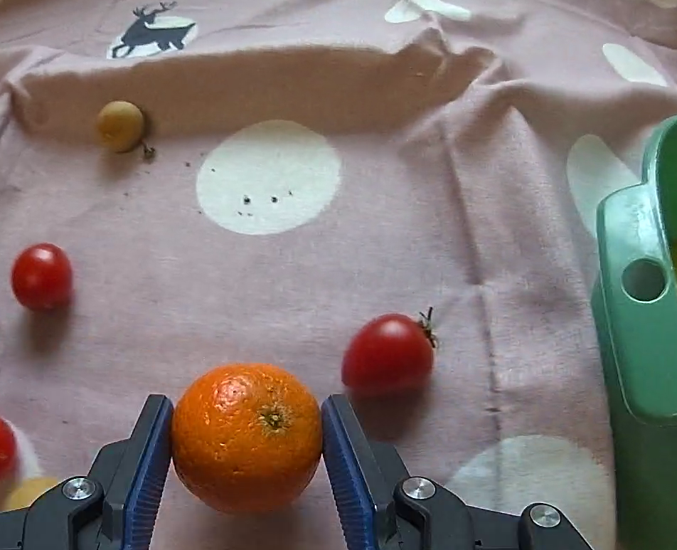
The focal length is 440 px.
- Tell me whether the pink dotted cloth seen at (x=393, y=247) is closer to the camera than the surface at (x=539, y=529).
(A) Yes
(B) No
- B
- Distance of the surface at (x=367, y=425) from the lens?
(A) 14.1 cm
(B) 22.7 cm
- A
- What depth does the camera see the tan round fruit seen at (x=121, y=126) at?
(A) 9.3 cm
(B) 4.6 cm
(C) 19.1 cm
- C
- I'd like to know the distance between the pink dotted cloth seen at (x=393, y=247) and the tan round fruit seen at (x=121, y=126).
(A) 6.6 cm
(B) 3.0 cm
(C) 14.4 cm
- C
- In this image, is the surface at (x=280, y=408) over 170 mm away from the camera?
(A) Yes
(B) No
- B
